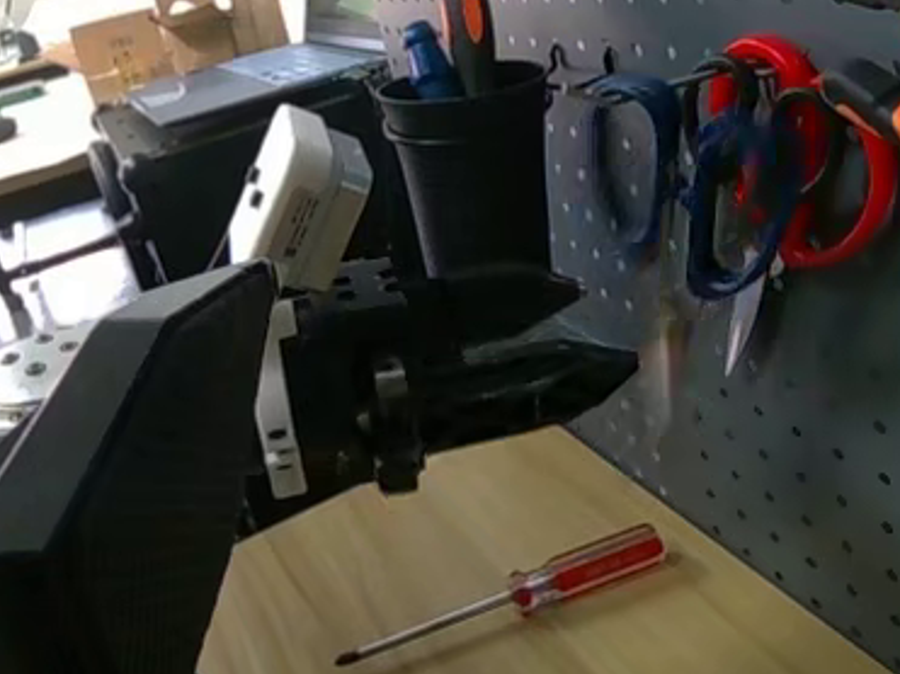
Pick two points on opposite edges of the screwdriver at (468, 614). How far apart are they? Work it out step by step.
Actual size: about 17.7 cm
Opposite edges: (339, 664), (660, 540)
Size in the image = sqrt((660 - 339)^2 + (664 - 540)^2) = 344 px
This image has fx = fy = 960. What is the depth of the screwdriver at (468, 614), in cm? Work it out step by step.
Distance from the camera = focal length * actual size / size in the image = 960 * 17.7 / 344 = 49.4 cm
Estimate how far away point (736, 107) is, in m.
0.35
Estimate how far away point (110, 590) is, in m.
0.07
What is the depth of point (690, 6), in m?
0.38
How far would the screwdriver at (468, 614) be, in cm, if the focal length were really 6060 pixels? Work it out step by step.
Distance from the camera = focal length * actual size / size in the image = 6060 * 17.7 / 344 = 311.8 cm
